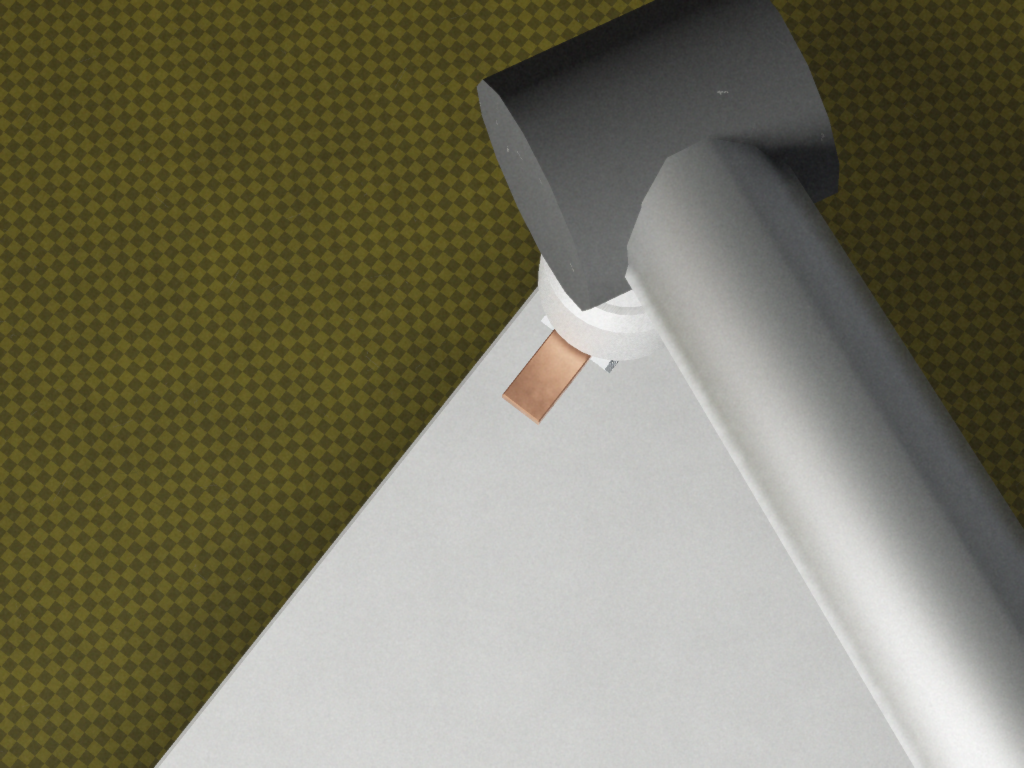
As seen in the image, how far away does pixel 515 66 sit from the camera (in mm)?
731

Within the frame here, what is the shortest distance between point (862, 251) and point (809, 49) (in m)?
0.180

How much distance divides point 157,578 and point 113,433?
0.124 m

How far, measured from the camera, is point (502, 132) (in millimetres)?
740

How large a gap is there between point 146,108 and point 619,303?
139.6 centimetres

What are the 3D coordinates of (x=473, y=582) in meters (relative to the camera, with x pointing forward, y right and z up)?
(1.310, -0.019, -0.099)

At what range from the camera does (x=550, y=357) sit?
91.2cm

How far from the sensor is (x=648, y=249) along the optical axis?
0.710m

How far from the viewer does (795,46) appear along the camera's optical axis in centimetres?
71.4

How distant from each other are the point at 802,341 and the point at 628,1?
1.572 metres

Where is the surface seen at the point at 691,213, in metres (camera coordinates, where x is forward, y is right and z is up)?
(0.702, 0.048, 0.045)

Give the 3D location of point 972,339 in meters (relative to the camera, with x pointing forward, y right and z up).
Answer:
(2.160, 0.377, 0.036)

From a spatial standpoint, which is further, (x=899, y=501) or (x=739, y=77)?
(x=739, y=77)

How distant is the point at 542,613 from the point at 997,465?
91.3 cm

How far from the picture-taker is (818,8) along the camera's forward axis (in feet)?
7.290

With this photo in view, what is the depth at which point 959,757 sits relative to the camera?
63.4 cm

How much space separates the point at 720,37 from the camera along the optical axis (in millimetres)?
715

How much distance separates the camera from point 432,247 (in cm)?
217.0

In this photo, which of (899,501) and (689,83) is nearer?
(899,501)
